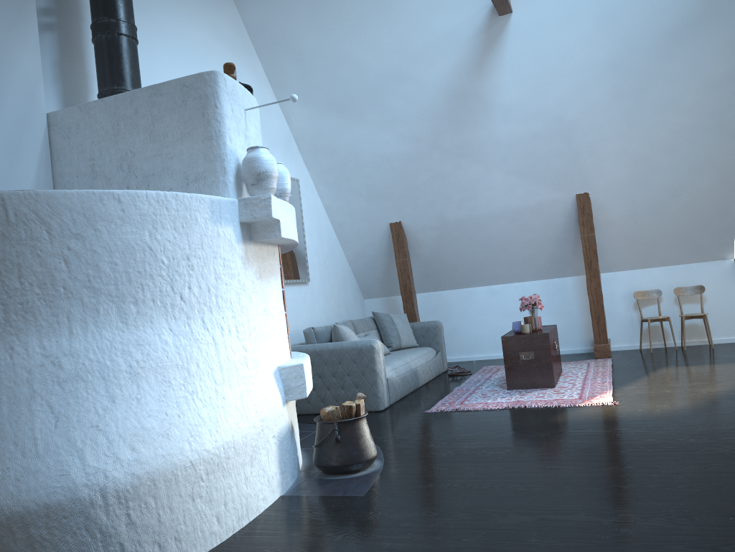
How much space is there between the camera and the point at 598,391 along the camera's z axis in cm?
523

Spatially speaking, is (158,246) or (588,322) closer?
(158,246)

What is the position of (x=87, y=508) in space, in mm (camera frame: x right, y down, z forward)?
(-1008, 835, 2289)

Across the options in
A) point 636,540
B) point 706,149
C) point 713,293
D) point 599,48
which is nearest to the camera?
point 636,540

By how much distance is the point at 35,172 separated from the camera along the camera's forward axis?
3.71m

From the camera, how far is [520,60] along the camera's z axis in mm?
6282

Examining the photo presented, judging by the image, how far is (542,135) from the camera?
6757 millimetres

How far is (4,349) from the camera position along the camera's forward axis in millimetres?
2547

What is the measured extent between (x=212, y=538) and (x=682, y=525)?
1.89 metres

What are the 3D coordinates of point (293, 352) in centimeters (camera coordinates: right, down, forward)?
(-52, 54, 450)

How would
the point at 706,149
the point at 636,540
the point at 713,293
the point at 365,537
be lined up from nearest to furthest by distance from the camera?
the point at 636,540, the point at 365,537, the point at 706,149, the point at 713,293

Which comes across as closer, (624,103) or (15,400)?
(15,400)

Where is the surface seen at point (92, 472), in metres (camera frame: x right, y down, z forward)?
(-1.01, 0.72, 2.35)

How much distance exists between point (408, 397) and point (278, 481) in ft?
9.23

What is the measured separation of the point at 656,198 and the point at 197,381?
19.1 ft

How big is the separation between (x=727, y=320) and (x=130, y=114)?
6.76 metres

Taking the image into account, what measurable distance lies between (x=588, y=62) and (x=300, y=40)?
290cm

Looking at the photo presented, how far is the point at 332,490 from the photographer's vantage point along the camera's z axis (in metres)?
3.36

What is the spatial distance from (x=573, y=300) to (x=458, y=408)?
11.2ft

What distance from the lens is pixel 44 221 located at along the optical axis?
105 inches

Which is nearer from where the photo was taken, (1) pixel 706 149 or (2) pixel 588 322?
(1) pixel 706 149

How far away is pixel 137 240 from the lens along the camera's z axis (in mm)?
2889

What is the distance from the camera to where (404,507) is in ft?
9.69
